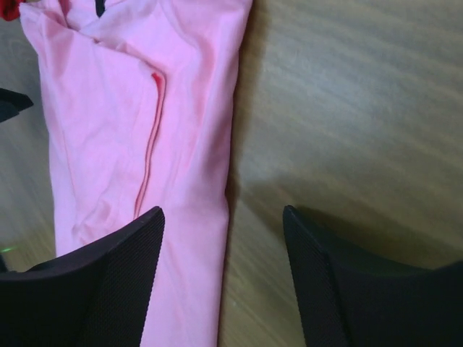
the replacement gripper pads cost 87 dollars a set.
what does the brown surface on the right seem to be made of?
wood, by the look of it
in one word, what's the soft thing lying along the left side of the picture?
cloth
Along the approach axis only, how far from the fingertips to the pink cloth at (145, 123)? No need to be exact. Spell it out.
seventy-nine millimetres
Side offset from my fingertips to the pink cloth at (145, 123)? No need to be exact. Spell it out.
fifty-seven millimetres to the left
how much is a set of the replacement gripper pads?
a set costs 87 dollars.
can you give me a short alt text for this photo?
gripper above folded pink fabric on a table
